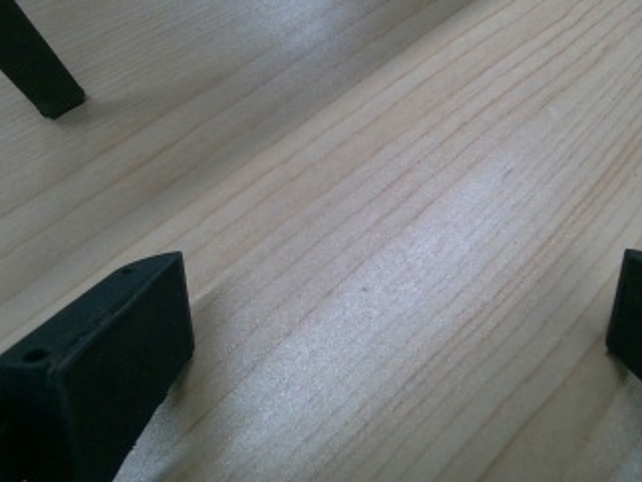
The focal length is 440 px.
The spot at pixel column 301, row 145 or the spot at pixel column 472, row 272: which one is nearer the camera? The spot at pixel column 472, row 272
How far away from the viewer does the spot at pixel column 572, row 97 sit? 15.2 centimeters
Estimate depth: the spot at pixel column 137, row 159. 15.2 centimeters
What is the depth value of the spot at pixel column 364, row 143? 14.9 centimeters
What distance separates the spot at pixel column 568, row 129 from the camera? 14.6 centimeters
